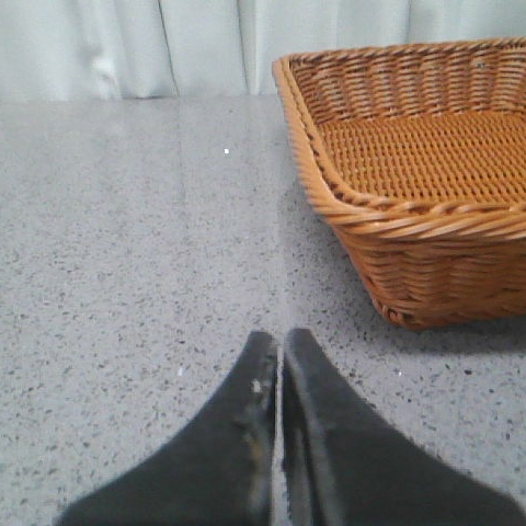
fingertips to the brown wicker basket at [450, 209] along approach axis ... 78 millimeters
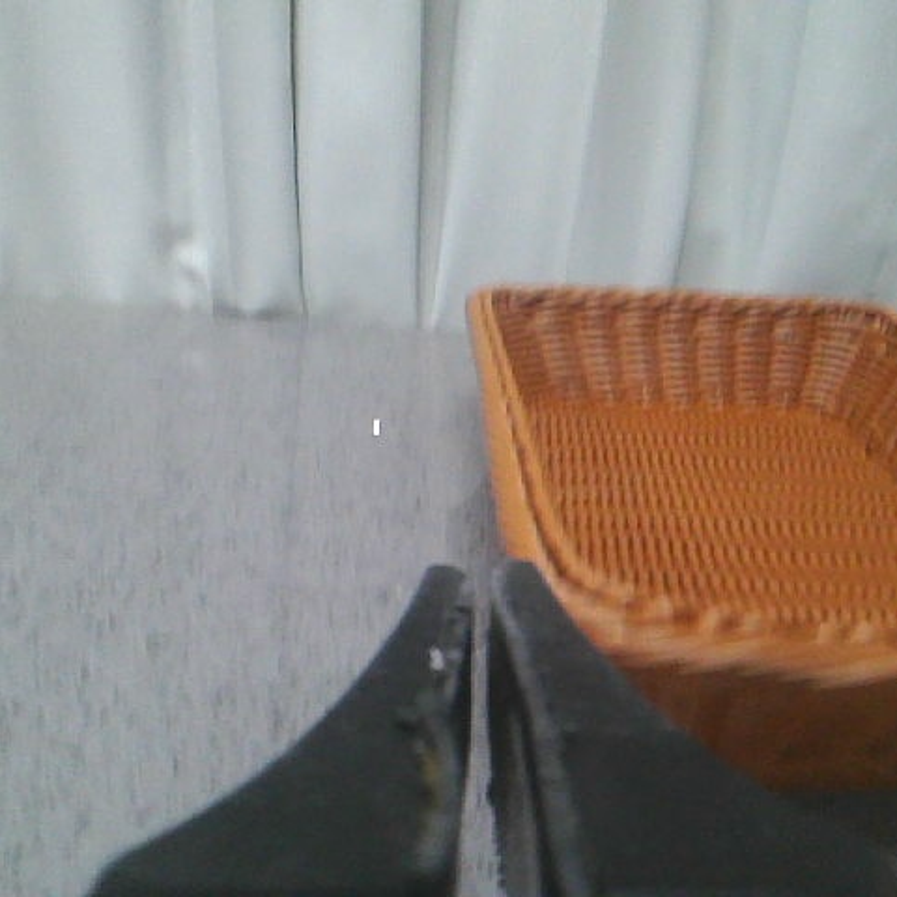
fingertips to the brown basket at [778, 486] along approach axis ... 278 millimeters
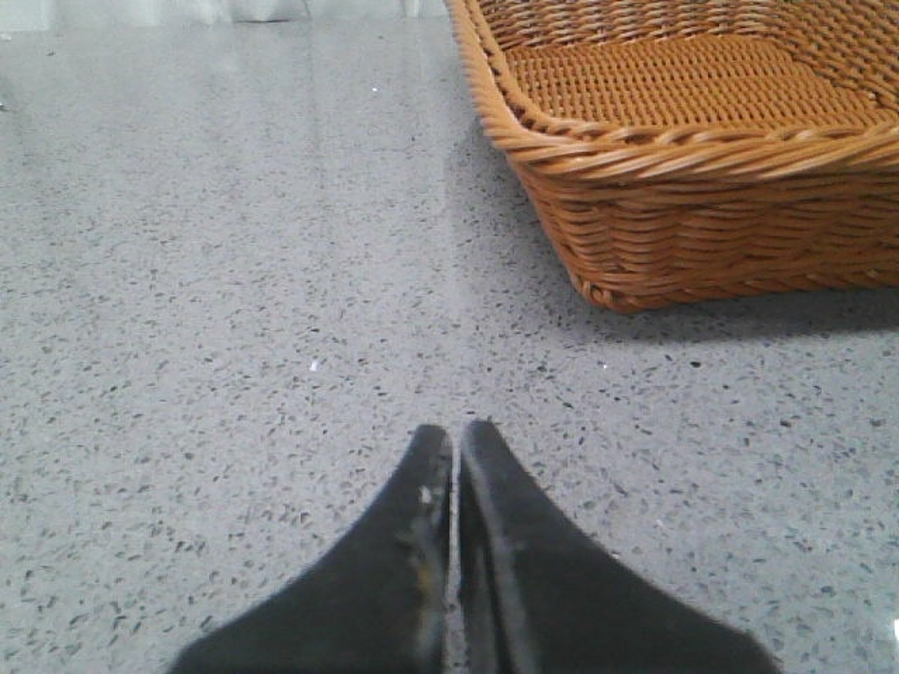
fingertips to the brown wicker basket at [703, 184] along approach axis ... 73 millimeters
